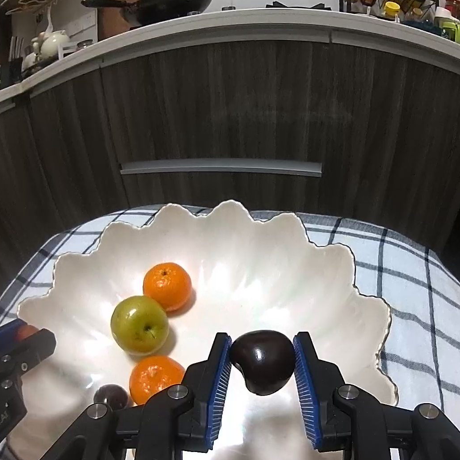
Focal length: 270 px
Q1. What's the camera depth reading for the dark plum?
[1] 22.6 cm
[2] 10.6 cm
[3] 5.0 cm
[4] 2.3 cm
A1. 2

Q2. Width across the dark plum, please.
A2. 2.5 cm.

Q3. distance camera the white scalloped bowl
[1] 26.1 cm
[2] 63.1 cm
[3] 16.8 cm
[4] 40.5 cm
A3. 1

